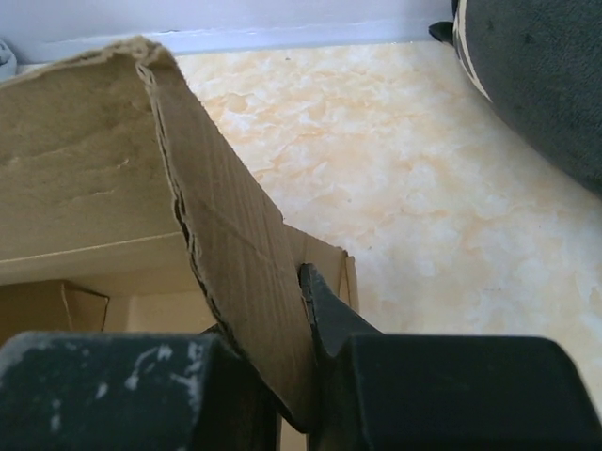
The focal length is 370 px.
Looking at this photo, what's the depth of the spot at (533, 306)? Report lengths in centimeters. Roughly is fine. 28cm
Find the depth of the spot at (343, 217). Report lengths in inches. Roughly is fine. 14in
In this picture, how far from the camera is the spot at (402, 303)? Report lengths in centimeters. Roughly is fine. 31cm
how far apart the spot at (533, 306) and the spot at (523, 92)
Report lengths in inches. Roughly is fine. 6in
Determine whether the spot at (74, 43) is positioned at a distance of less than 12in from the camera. Nope
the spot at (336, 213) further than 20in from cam Nope
